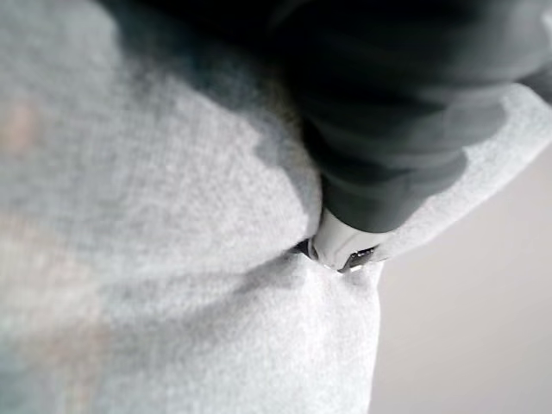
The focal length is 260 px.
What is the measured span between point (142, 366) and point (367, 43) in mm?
83

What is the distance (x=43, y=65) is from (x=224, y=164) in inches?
1.41

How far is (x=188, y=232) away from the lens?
6.5 cm

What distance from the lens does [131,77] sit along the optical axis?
0.052 meters

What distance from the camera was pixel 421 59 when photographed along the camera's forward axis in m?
0.043

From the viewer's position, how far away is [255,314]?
75mm

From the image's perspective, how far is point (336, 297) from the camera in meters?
0.110

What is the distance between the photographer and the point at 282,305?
0.080m

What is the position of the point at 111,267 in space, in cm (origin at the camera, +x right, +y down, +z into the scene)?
(-3.9, 1.2, 6.0)

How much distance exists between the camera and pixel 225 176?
6.4 centimetres

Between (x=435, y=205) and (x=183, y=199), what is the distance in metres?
0.072

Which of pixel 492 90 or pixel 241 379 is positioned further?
pixel 241 379

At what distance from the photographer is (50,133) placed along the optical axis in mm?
49

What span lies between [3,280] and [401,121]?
0.275ft

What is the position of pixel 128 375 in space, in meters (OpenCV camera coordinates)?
(-0.036, 0.037, 0.060)

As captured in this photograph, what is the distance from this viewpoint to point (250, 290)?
0.253 feet

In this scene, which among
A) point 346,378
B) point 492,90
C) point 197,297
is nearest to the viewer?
point 492,90

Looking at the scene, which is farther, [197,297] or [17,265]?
[197,297]

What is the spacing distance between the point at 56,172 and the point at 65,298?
2.8 cm

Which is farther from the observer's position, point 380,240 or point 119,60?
point 380,240

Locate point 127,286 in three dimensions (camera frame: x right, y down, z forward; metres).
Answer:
(-0.038, 0.017, 0.064)

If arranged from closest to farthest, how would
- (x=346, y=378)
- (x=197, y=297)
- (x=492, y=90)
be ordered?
(x=492, y=90), (x=197, y=297), (x=346, y=378)
